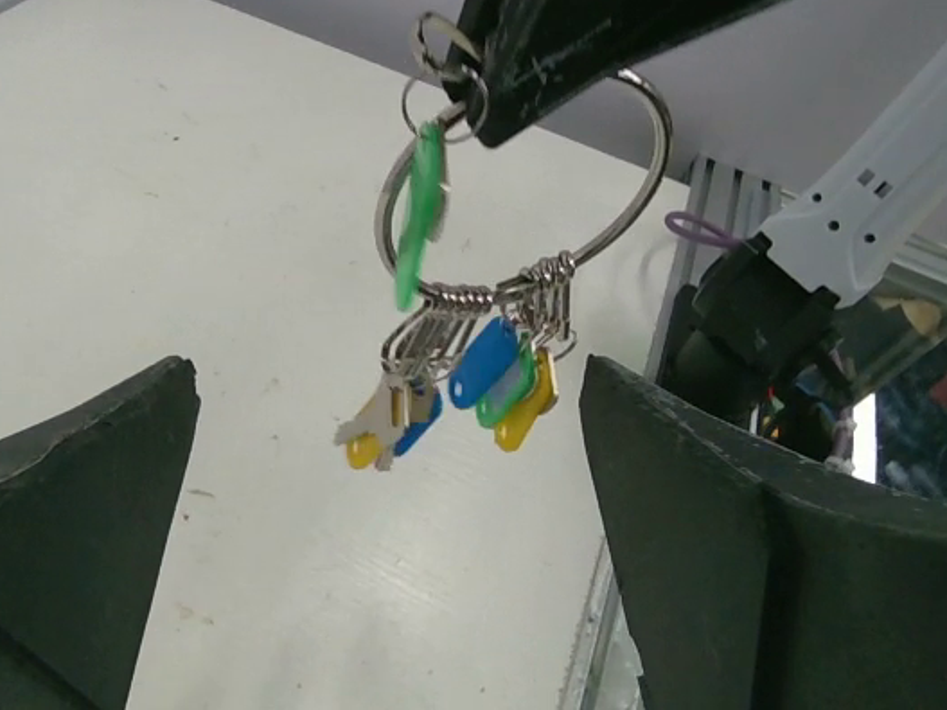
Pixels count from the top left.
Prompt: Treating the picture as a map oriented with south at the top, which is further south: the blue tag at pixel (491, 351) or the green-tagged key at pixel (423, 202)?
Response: The green-tagged key.

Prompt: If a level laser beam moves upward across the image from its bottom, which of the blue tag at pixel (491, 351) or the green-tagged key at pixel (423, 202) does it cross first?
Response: The blue tag.

